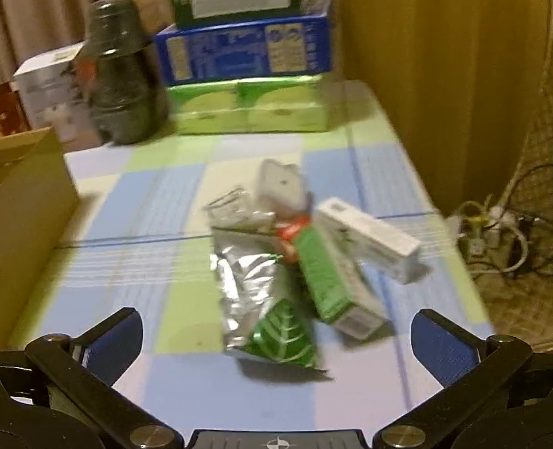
> What distance is the point at 67,84 from the camera at?
[a] 37.5 cm [b] 214.0 cm [c] 67.0 cm [d] 119.7 cm
c
> Check whether the distance from the camera to the point at 82,209 is below 100 cm.
[a] Yes [b] No
a
> In this image, is the point at 552,373 over 3.7 cm away from the camera?
[a] No [b] Yes
b
> Where along the depth axis is the point at 24,8, counting from the camera?
[a] 89.9 cm [b] 58.2 cm [c] 37.7 cm [d] 138.8 cm
d
